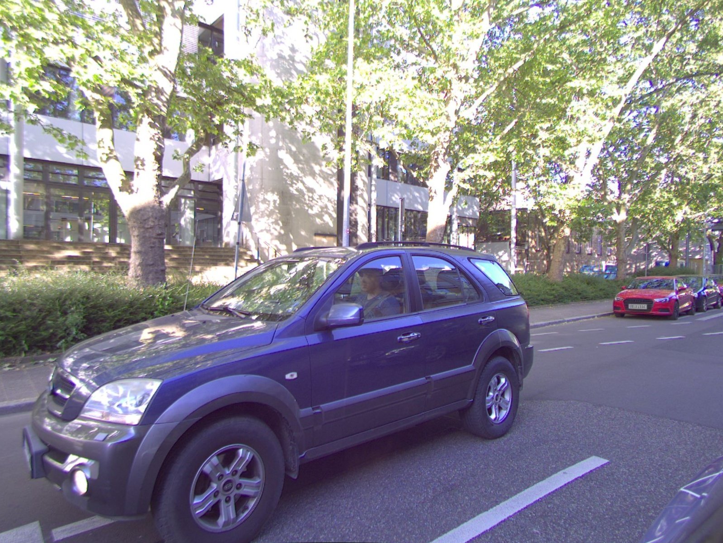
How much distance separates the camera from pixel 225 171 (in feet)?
66.6

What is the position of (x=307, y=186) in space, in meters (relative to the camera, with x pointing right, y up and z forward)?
(-2.45, 3.64, 19.83)

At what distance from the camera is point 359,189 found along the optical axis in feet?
72.3

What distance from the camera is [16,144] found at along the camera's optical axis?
43.6 ft

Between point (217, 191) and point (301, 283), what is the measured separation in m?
20.7

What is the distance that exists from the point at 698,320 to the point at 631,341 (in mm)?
6411

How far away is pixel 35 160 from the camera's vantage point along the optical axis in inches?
666

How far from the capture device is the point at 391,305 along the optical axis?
366cm

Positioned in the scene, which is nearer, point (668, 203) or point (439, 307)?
point (439, 307)

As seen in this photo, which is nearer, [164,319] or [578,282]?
[164,319]

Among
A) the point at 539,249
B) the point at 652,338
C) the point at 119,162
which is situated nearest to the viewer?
the point at 119,162

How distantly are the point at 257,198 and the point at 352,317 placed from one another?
52.1 feet

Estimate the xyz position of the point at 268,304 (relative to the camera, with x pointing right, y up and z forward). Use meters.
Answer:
(-0.67, -0.23, 3.14)

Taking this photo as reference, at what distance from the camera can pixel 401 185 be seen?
31302 mm

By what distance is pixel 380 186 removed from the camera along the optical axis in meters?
29.8

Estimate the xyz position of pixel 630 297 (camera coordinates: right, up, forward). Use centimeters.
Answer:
(909, -86, 1585)

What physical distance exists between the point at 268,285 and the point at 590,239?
6495 centimetres

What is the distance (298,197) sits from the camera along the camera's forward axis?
1952 centimetres

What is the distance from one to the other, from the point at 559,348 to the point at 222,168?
658 inches

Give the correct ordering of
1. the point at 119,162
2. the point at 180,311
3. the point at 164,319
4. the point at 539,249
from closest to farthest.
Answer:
1. the point at 164,319
2. the point at 180,311
3. the point at 119,162
4. the point at 539,249

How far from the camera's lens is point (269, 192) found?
18.8 meters

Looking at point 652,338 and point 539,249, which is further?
point 539,249

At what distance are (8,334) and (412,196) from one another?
2788cm
